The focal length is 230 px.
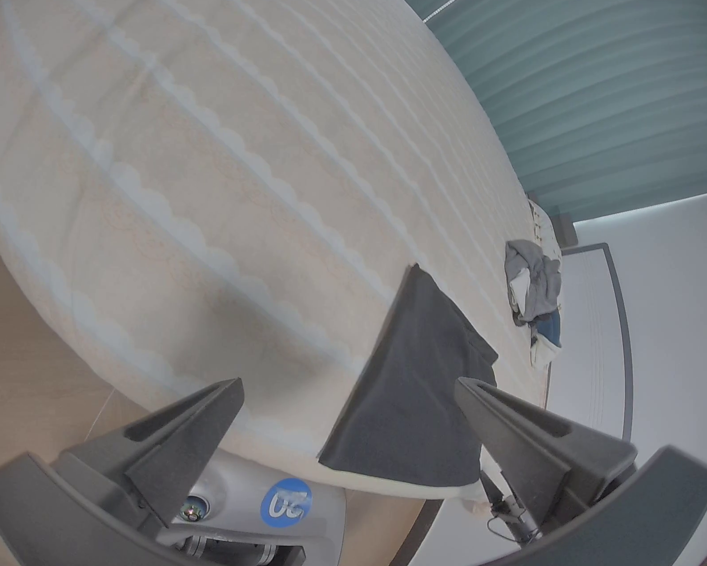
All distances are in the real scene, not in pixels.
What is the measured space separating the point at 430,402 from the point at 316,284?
0.193 meters

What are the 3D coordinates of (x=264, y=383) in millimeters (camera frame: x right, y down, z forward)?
(-61, 69, 146)

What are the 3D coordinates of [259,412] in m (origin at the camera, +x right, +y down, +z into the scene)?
(-0.064, 0.090, 0.141)

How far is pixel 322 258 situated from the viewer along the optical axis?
0.616 ft

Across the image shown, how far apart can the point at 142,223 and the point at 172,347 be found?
7.7 cm

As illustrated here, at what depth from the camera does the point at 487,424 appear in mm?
66

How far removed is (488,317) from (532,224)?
1.068 m

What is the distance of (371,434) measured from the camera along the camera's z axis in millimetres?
187

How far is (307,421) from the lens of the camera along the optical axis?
16.2 cm

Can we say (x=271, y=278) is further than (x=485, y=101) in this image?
No

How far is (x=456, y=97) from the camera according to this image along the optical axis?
0.568 meters

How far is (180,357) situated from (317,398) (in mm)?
103

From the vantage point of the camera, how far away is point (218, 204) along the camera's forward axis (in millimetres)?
137

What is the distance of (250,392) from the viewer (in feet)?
0.456

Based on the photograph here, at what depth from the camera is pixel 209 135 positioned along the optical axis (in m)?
0.133

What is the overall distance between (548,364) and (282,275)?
1.387 meters

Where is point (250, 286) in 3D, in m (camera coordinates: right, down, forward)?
(-0.069, 0.003, 0.148)

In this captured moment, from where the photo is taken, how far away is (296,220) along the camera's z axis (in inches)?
6.92

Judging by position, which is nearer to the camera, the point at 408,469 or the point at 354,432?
the point at 354,432

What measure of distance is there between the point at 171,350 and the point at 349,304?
138 mm

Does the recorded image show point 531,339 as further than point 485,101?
No

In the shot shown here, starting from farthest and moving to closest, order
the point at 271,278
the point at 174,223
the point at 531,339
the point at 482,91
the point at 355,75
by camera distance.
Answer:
the point at 482,91 → the point at 531,339 → the point at 355,75 → the point at 271,278 → the point at 174,223

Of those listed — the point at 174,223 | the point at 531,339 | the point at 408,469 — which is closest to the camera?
the point at 174,223
